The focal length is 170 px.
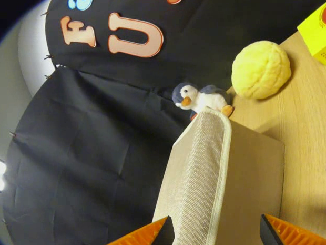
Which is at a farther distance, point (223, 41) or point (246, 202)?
point (223, 41)

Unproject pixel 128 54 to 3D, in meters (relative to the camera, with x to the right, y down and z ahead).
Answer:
(-0.214, -0.428, 0.880)

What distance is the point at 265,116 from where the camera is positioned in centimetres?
37.7

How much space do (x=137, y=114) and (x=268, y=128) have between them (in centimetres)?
85.1

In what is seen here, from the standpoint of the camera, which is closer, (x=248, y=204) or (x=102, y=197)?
(x=248, y=204)

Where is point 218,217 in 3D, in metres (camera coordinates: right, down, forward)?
(0.059, 0.127, 0.164)

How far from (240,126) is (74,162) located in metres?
0.985

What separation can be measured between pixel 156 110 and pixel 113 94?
321mm

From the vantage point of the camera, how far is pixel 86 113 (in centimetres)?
107.3

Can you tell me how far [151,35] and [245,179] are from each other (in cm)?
76.0

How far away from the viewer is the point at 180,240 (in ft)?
0.493

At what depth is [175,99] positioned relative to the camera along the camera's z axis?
2.046 ft

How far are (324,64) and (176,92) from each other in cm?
47.3

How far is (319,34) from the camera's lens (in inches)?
7.76

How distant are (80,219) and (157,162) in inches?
24.84

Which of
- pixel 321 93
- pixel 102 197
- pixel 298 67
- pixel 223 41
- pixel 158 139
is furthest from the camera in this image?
pixel 158 139

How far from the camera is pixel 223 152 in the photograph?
0.213m

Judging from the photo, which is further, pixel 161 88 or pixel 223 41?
pixel 161 88

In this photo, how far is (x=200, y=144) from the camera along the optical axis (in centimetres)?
22.2

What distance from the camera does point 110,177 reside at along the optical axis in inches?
35.82

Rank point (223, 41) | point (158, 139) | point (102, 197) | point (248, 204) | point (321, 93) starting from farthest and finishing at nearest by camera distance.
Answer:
1. point (158, 139)
2. point (102, 197)
3. point (223, 41)
4. point (321, 93)
5. point (248, 204)

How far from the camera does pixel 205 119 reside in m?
0.245

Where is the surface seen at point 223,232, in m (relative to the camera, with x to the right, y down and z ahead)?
(0.066, 0.155, 0.162)
